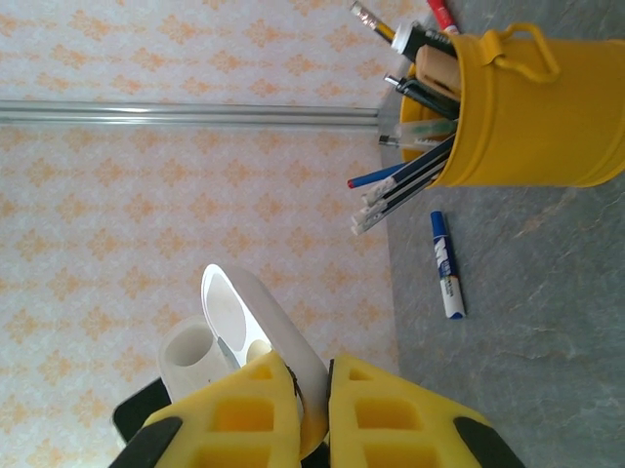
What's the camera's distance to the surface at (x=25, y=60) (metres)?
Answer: 0.617 m
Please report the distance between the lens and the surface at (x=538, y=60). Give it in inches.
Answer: 7.7 in
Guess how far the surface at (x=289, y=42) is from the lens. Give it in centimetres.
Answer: 59.7 cm
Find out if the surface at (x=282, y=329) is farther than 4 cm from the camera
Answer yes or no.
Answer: yes
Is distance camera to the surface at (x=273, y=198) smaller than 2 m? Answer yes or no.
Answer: yes
